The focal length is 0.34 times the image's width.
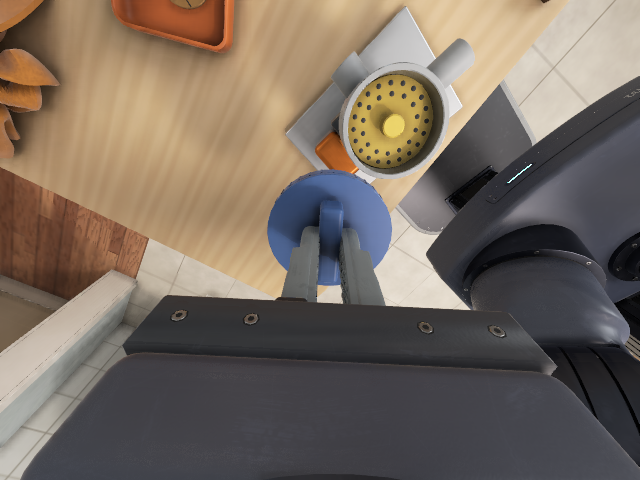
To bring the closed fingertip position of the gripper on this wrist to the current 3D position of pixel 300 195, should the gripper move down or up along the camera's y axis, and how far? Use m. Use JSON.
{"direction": "up", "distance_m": 0.028}

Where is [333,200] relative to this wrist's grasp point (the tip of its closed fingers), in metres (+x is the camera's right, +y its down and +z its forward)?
(0.002, -0.025, -0.010)

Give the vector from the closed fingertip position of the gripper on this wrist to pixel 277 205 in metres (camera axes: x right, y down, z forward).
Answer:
(-0.034, -0.023, -0.007)

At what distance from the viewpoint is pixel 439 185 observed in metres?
0.871

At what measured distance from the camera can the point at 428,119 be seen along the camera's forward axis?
18.4 cm

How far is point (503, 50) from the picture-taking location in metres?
0.236

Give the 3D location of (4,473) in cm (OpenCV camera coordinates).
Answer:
(-126.2, 93.4, 96.2)

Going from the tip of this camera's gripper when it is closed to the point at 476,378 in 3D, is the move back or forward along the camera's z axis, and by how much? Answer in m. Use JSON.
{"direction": "back", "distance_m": 0.108}

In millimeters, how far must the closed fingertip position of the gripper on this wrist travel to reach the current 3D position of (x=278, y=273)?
224

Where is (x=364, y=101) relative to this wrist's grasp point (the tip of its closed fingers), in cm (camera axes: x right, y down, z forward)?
(2.7, -10.4, 1.6)

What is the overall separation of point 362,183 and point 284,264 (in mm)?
80

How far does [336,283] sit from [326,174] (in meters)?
0.083

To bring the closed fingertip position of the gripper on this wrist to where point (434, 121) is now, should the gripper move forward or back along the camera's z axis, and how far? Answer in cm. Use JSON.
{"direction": "forward", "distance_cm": 2.1}

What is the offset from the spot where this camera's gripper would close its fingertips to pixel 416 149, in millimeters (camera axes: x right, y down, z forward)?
(72, -74, 31)

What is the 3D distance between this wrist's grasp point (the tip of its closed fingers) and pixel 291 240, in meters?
0.027

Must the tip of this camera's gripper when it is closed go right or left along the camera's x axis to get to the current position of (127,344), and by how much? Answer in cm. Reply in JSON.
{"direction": "left", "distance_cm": 5.4}

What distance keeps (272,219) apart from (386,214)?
7.6 centimetres

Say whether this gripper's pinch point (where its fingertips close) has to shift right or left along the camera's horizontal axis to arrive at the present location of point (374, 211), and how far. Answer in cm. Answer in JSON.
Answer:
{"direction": "right", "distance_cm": 2.9}

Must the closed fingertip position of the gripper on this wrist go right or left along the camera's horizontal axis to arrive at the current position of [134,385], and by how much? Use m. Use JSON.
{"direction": "left", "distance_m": 0.045}

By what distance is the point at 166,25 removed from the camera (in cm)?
22.9
